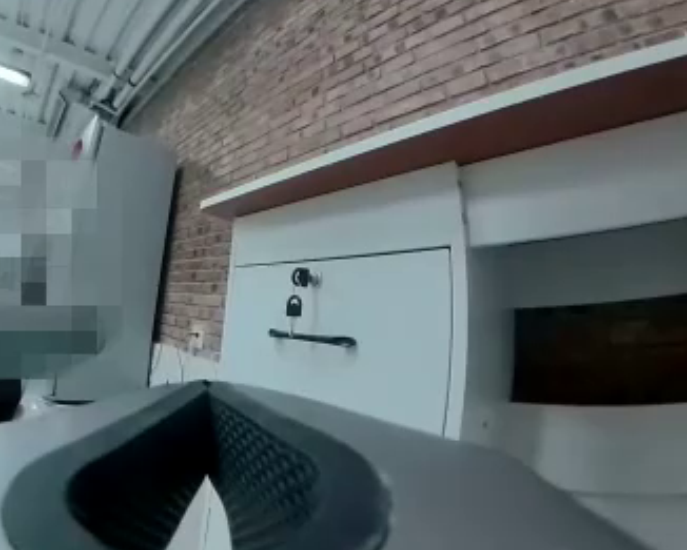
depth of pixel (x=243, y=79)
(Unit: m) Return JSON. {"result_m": 1.46}
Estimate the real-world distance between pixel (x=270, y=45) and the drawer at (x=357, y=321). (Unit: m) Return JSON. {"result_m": 1.61}
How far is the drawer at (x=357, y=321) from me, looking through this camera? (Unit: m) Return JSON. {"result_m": 0.34}
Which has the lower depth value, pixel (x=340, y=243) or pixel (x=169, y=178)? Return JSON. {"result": "pixel (x=340, y=243)"}
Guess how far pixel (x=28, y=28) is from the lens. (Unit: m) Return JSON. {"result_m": 1.34}
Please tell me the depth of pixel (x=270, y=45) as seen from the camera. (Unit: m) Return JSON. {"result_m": 1.36}
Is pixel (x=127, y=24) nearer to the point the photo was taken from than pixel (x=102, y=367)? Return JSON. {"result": false}
